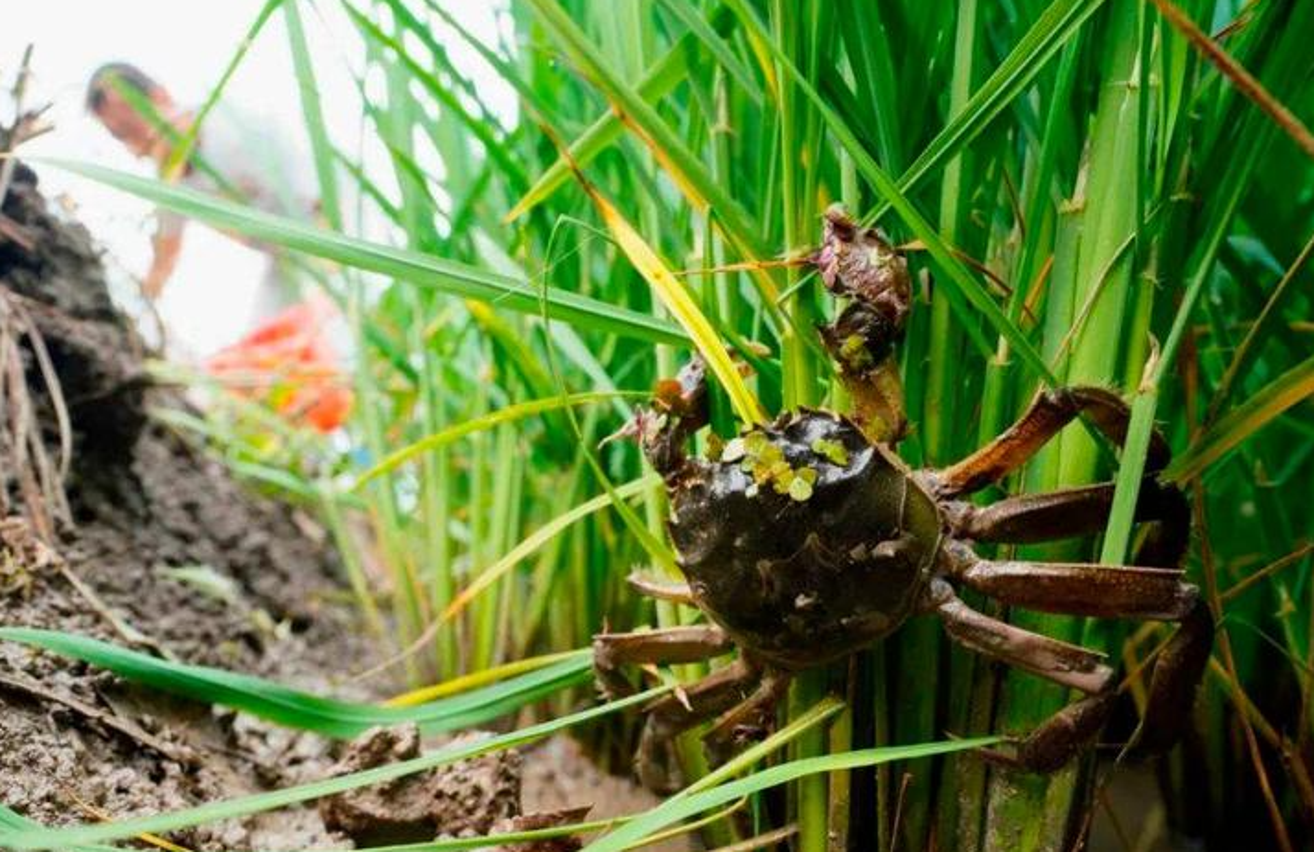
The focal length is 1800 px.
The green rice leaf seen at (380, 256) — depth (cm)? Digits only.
40.6
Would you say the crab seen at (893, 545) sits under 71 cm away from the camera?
yes
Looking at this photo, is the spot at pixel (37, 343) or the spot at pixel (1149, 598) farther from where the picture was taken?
spot at pixel (37, 343)
